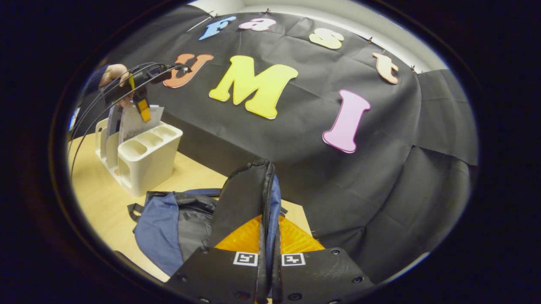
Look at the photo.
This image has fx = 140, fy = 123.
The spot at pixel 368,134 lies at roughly 51 cm from the camera.
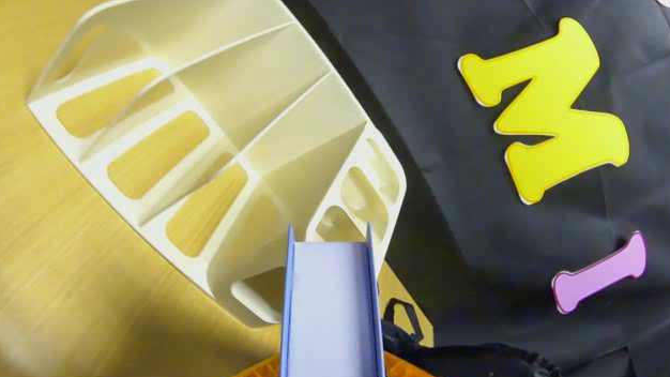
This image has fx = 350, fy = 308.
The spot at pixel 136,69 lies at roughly 34 cm from the camera.
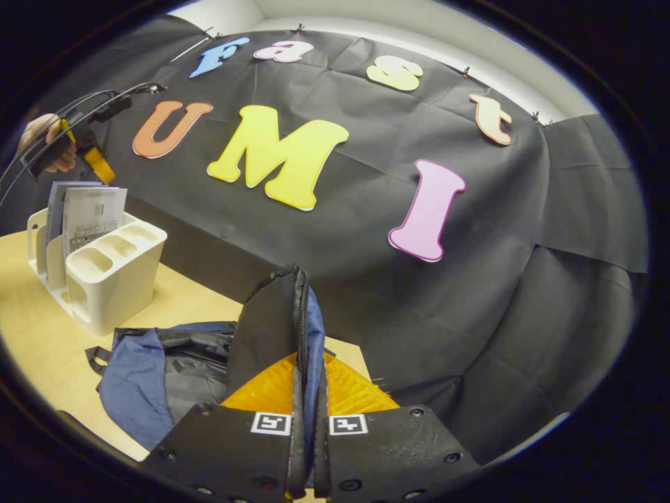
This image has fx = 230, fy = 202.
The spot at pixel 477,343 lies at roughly 58 cm from the camera.
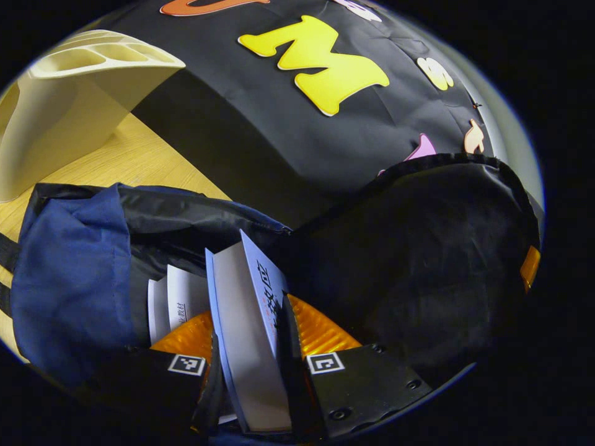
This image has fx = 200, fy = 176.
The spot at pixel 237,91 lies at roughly 33 cm from the camera.
